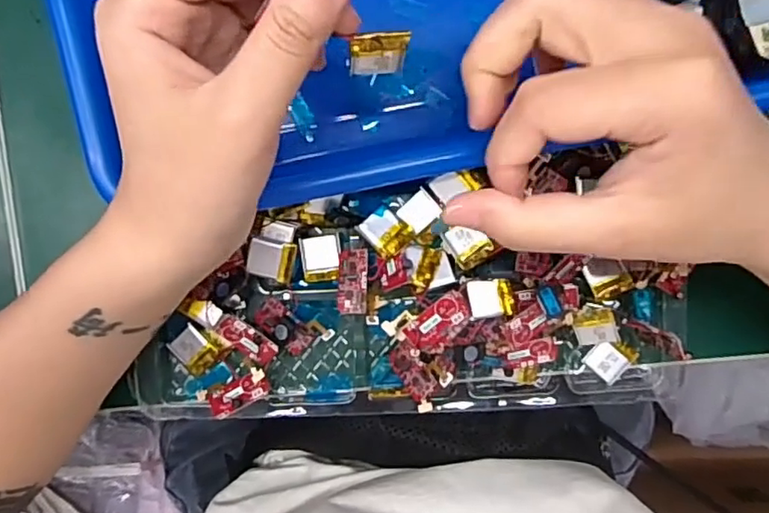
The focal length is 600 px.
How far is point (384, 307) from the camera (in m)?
0.264
